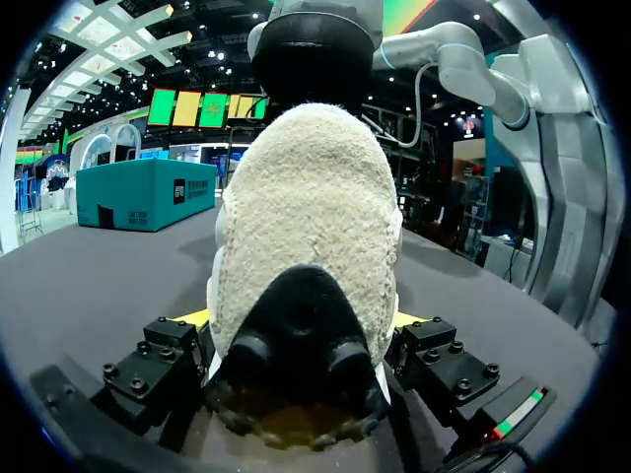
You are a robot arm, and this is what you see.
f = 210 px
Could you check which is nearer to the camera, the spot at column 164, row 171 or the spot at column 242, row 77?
spot at column 164, row 171
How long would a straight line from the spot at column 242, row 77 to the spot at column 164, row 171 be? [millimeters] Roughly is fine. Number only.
6193
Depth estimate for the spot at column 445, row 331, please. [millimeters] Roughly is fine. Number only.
68
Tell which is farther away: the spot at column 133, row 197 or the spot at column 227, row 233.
spot at column 133, row 197
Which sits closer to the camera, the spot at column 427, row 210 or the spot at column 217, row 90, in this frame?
spot at column 427, row 210
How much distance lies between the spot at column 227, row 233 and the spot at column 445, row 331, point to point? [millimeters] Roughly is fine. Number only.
98
